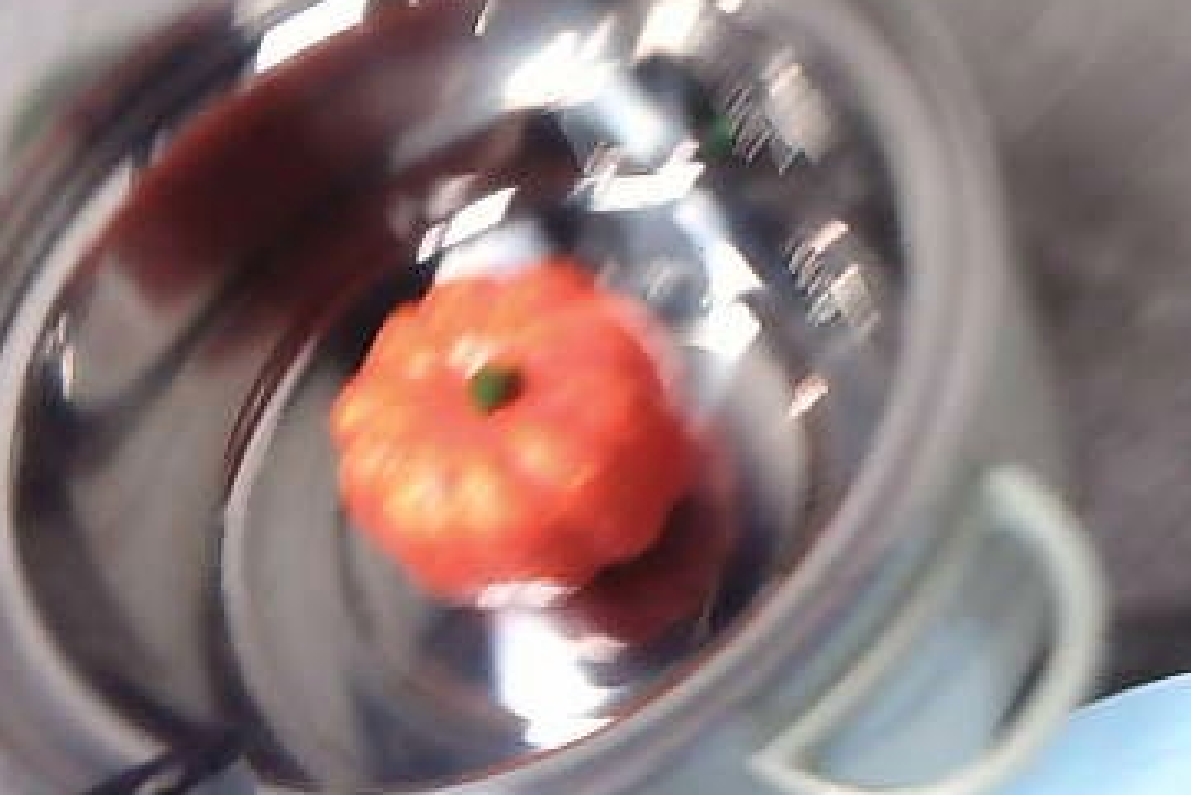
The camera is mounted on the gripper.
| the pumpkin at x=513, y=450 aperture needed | 75 millimeters. |
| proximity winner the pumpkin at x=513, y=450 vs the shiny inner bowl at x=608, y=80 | The pumpkin. |
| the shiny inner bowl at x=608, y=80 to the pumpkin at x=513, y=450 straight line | 111 millimeters. |
